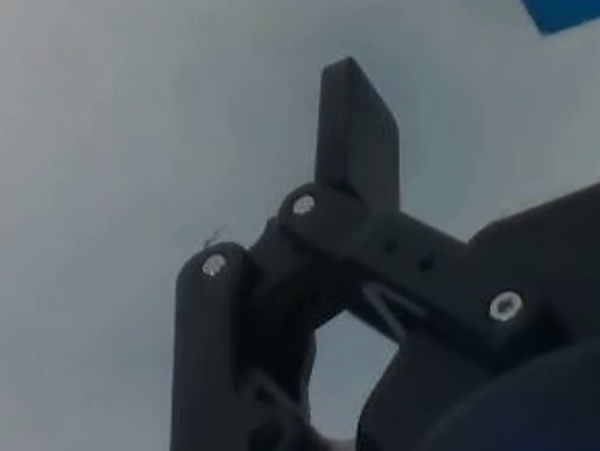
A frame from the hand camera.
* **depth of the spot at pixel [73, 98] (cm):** 38.0
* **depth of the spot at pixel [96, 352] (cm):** 47.2
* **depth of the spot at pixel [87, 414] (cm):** 50.2
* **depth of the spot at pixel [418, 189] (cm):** 39.0
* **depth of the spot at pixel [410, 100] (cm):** 36.4
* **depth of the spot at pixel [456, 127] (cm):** 37.0
